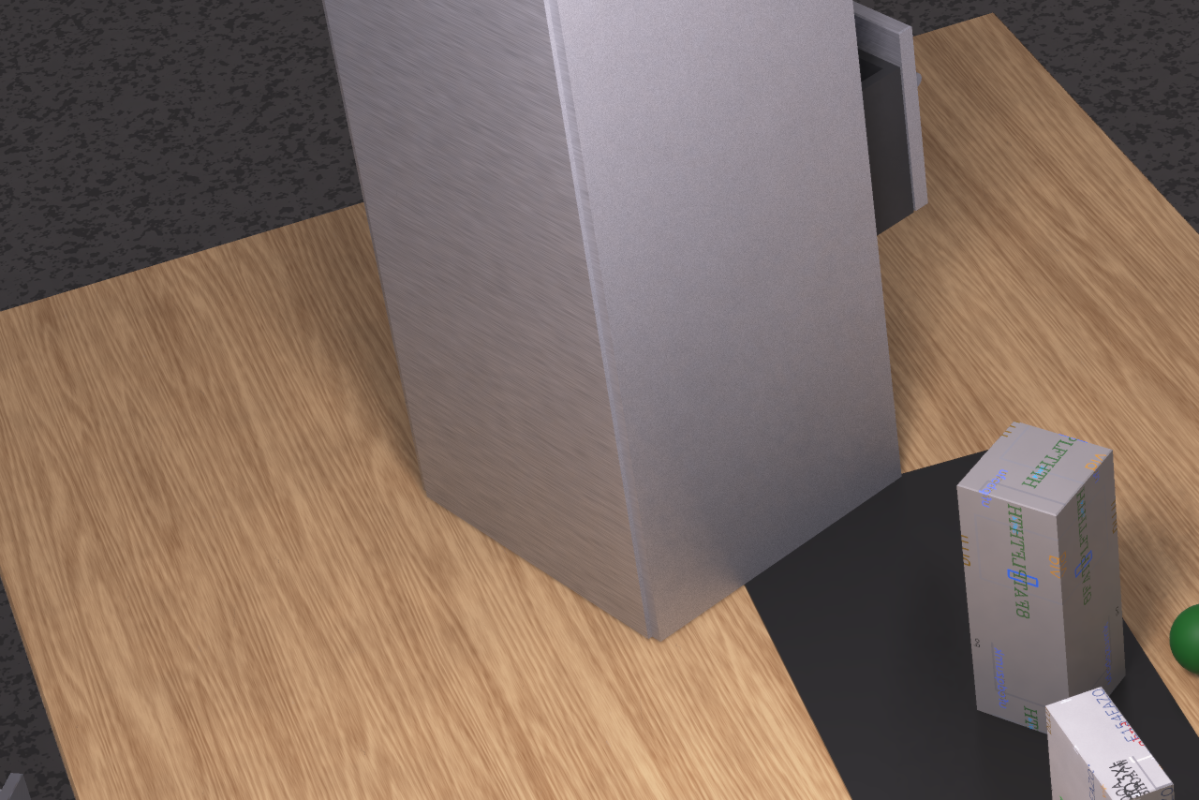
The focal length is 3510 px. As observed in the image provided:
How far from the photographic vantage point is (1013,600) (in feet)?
7.180

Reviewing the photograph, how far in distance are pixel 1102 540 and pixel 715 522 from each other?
11.33 inches

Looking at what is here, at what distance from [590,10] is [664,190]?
0.500 ft

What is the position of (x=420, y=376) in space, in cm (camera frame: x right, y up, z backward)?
(-12.5, 1.7, -244.0)

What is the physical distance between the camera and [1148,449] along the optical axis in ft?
8.086

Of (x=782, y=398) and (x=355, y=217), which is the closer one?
(x=782, y=398)

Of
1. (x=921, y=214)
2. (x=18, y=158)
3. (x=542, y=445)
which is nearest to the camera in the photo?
(x=542, y=445)

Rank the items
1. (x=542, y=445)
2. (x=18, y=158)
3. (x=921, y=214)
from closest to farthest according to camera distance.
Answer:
(x=542, y=445)
(x=921, y=214)
(x=18, y=158)

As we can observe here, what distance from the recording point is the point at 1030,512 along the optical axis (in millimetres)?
2134

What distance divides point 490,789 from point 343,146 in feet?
7.174

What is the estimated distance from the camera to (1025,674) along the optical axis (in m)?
2.222

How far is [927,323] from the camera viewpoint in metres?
2.618

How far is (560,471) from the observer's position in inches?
92.45

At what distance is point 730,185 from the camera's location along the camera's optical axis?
87.89 inches

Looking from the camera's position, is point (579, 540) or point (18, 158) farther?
point (18, 158)

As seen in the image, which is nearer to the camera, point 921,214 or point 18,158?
point 921,214

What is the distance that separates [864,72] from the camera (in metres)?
2.363

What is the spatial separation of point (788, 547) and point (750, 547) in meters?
0.039

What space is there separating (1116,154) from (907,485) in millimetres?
437

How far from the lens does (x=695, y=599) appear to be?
2.372m

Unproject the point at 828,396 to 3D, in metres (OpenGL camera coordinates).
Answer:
(0.155, 0.002, -2.383)

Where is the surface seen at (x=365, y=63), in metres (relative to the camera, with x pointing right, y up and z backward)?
(-0.152, 0.218, -2.279)

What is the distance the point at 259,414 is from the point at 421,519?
0.196 metres
